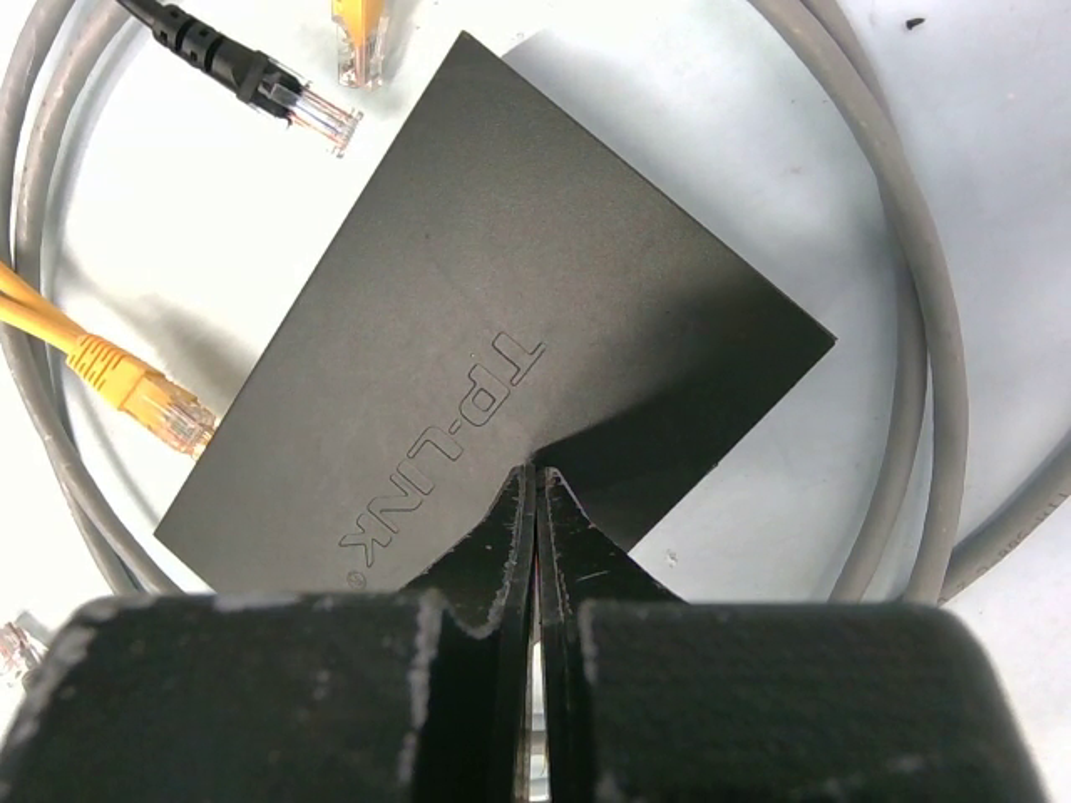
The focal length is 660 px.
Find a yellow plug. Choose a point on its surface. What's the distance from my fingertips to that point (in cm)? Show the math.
Where the fingertips would meet: at (537, 480), depth ≈ 14.9 cm
Yellow plug: at (131, 385), depth ≈ 18.2 cm
Forward = object depth - fingertip depth = 18.2 - 14.9 = 3.3 cm
Right of the fingertips ≈ -11.5 cm
Down from the fingertips ≈ -2.3 cm
Straight-line distance = sqrt(forward^2 + right^2 + down^2) = sqrt(3.3^2 + (-11.5)^2 + (-2.3)^2) = 12.2 cm
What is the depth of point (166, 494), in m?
0.214
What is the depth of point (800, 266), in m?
0.155
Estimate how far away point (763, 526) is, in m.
0.171
